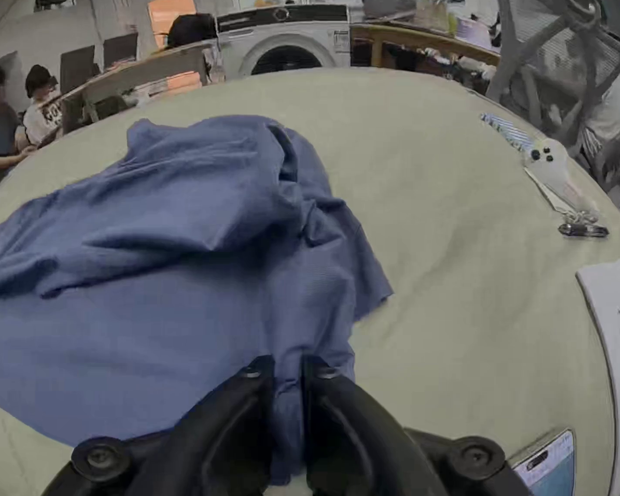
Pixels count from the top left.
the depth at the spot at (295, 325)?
Along the camera's viewing axis, the spot at (295, 325) is 11 centimetres out.
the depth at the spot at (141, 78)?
Along the camera's viewing axis, the spot at (141, 78) is 79 centimetres out.
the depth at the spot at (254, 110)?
Along the camera's viewing axis, the spot at (254, 110) is 37 centimetres out.
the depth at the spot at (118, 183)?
Along the camera's viewing axis, the spot at (118, 183) is 18 centimetres out.
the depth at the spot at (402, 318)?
Along the camera's viewing axis, the spot at (402, 318) is 12 centimetres out.
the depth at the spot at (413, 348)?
Along the camera's viewing axis, the spot at (413, 348) is 11 centimetres out.
